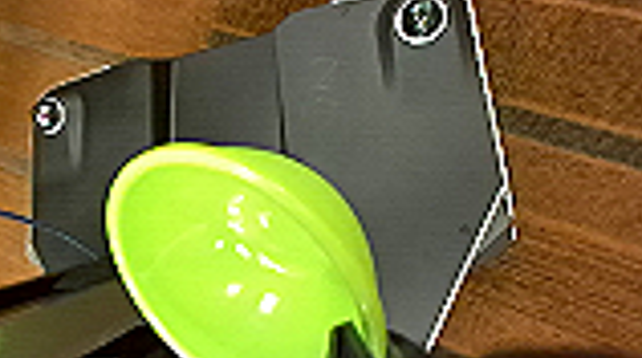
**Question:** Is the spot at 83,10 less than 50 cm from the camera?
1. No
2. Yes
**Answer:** 1

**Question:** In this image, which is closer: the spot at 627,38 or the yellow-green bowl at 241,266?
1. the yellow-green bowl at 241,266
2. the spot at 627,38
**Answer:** 1

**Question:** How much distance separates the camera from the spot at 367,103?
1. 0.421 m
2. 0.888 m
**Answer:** 1

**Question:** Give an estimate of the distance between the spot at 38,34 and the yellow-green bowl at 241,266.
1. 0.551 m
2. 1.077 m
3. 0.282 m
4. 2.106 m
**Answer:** 2

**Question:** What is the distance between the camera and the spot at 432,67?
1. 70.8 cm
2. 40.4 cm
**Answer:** 2

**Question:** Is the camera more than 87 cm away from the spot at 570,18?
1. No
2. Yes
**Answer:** 1

